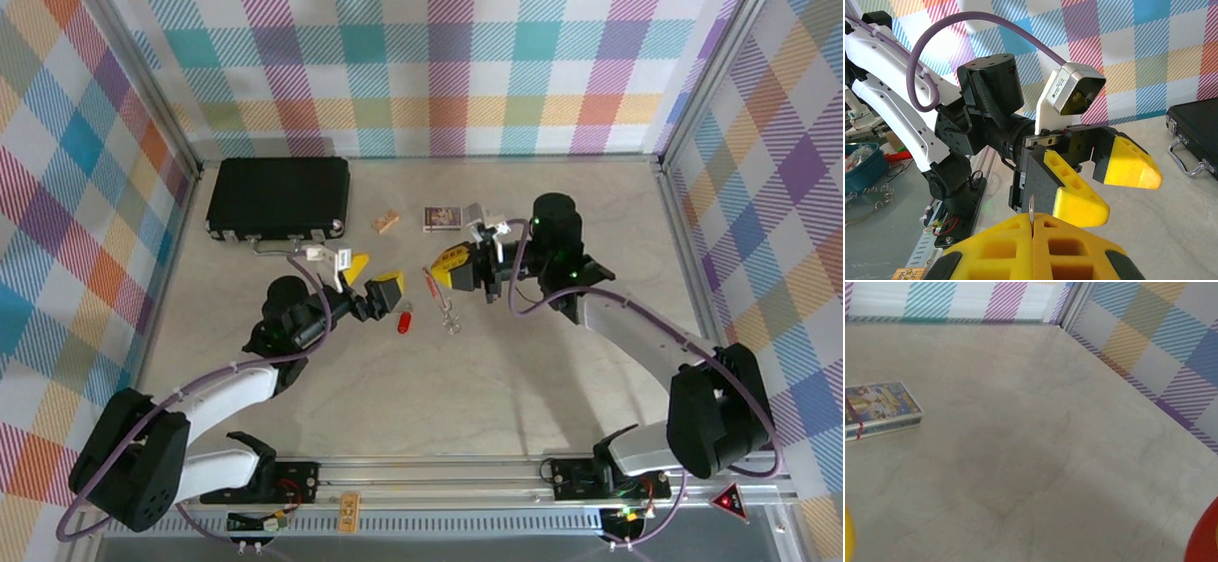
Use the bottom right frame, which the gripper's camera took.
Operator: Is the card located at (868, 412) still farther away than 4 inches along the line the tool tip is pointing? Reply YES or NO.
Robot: YES
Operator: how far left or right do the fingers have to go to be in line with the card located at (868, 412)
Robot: left: 16.1 centimetres
